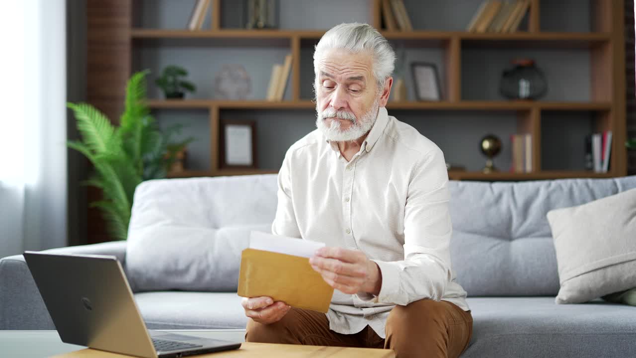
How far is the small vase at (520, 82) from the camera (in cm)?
384.4
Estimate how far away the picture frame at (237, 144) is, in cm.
384.4
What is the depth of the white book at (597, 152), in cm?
373.2
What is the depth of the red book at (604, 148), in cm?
370.5
